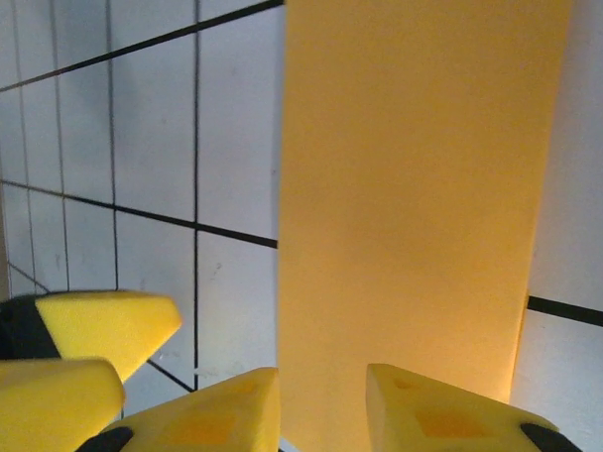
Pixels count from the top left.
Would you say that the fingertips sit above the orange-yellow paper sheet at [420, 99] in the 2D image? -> No.
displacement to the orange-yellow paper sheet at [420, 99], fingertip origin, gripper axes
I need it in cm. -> 3.2 cm to the right, 5.8 cm up and 6.4 cm forward from the fingertips.
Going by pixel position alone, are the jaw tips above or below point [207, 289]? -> The jaw tips appear below point [207, 289] in the photo.
